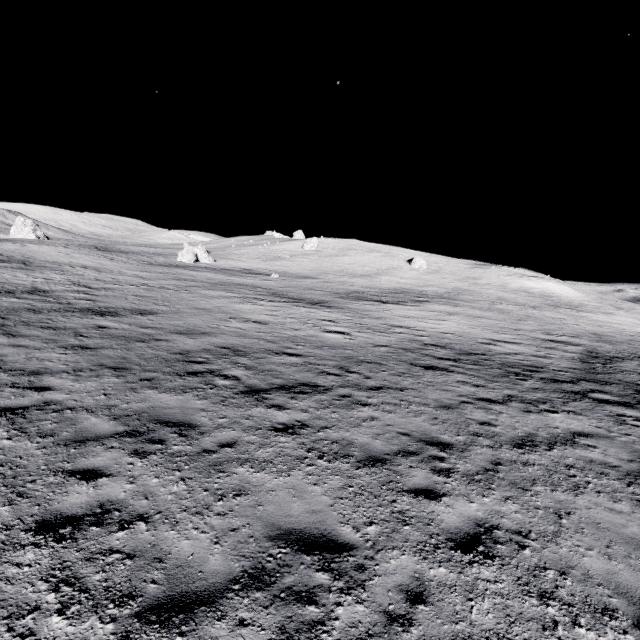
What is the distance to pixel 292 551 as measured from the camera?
4.34 m

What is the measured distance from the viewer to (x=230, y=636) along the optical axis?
10.8 ft

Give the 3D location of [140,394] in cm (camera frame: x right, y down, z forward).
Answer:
(-462, 192, 824)

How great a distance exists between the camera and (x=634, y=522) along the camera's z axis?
568 cm

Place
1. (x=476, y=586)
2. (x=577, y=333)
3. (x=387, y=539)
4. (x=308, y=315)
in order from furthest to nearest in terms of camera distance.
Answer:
(x=577, y=333), (x=308, y=315), (x=387, y=539), (x=476, y=586)

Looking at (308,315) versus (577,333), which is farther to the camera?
(577,333)

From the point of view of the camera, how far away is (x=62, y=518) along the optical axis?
4.43 meters

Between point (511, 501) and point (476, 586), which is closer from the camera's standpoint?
point (476, 586)

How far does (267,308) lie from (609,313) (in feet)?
177

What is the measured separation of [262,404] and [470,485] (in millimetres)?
5084

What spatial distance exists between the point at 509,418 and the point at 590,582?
5.42 m

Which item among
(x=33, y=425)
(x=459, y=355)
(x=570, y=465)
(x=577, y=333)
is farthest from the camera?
(x=577, y=333)

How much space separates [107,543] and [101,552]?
0.13 meters

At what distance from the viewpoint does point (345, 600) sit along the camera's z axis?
3.79 m

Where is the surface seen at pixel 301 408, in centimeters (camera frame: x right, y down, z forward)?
(-49, 236, 852)

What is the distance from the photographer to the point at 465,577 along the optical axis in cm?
426

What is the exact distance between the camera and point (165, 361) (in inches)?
423

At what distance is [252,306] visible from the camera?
23016mm

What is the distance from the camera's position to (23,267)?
1086 inches

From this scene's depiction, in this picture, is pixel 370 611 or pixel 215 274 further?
pixel 215 274

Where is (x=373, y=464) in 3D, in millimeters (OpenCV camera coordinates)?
(1081, 2919, 6465)

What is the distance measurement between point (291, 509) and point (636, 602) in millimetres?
4731

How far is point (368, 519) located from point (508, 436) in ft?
17.3
